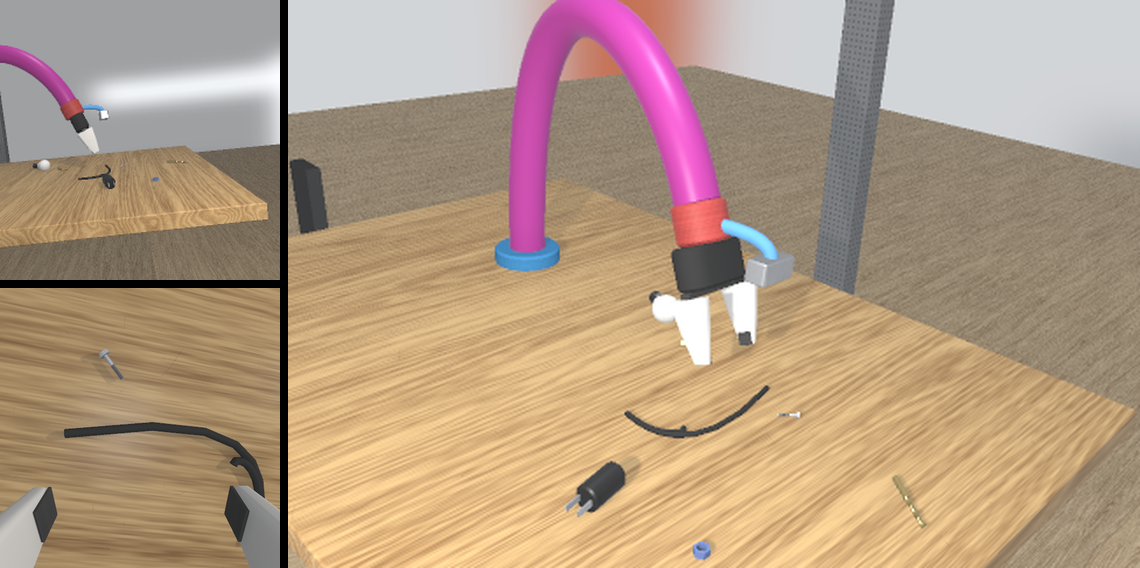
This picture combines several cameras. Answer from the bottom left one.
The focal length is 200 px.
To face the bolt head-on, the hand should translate 2.0 centimeters to the left and 5.2 centimeters up.
